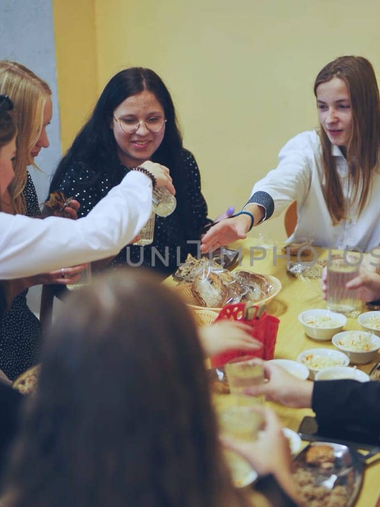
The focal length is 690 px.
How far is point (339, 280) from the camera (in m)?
2.02
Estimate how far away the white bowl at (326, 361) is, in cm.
178.2
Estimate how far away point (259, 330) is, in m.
1.72
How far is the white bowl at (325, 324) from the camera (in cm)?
193.8
